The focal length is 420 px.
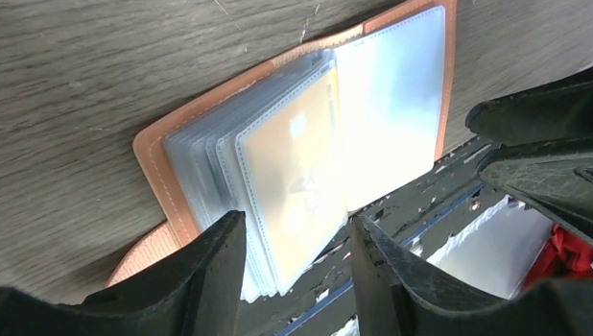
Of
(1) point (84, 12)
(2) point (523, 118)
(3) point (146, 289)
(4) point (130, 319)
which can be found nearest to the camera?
(4) point (130, 319)

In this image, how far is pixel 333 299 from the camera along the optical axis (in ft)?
0.915

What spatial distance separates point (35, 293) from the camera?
0.450 ft

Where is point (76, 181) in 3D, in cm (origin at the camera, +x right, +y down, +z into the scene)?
(-6.8, 0.4, 12.9)

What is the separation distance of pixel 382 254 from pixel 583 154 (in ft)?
0.339

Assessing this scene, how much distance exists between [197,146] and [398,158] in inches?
5.09

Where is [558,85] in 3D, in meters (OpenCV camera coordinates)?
(0.114, -0.036, 0.177)

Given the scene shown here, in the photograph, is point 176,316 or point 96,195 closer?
point 176,316

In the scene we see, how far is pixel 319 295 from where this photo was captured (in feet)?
0.871

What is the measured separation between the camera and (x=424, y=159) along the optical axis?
250 millimetres

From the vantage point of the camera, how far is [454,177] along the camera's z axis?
32.1 cm

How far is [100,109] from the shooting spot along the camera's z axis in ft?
0.405

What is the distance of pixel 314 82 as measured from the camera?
15.4 centimetres

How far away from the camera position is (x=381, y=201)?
0.857ft

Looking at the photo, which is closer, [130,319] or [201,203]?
[130,319]

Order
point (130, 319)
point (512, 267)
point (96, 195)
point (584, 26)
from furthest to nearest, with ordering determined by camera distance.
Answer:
point (512, 267)
point (584, 26)
point (96, 195)
point (130, 319)

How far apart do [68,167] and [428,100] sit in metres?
0.174

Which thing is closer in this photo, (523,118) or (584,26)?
(523,118)

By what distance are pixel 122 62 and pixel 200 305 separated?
7.7 cm

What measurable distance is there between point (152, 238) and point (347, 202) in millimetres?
99

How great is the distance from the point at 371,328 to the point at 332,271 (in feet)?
0.551

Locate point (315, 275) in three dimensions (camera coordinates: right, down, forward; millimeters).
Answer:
(11, 65, 251)

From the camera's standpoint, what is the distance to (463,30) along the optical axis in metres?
0.231
